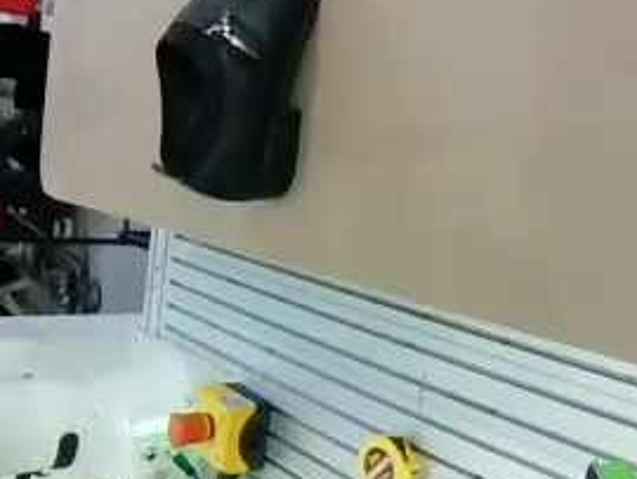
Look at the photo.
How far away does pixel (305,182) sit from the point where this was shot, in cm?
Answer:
66 cm, roughly.
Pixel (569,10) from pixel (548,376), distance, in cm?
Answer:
Estimated: 30 cm.
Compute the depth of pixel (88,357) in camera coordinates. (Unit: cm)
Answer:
Roughly 210 cm.
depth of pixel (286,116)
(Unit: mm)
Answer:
Depth: 650 mm.
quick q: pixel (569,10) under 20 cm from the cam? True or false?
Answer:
False.
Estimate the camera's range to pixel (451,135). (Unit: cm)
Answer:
Roughly 54 cm.
